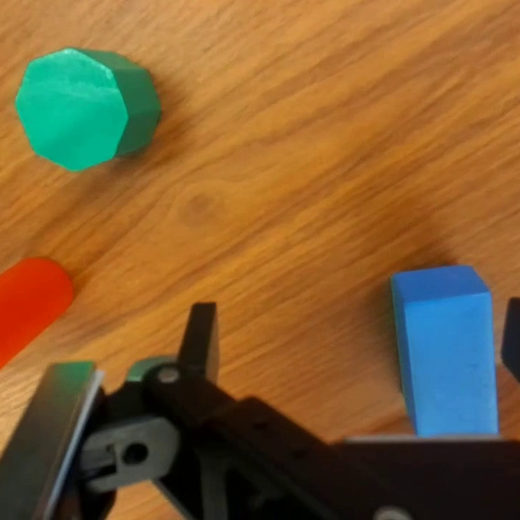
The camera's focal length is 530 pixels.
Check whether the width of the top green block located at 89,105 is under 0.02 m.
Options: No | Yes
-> No
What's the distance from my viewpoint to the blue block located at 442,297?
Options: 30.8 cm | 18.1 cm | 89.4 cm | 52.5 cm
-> 18.1 cm
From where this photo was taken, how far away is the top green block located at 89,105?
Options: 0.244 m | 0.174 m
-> 0.174 m
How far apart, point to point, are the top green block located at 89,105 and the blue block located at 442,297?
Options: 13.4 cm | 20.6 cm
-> 13.4 cm
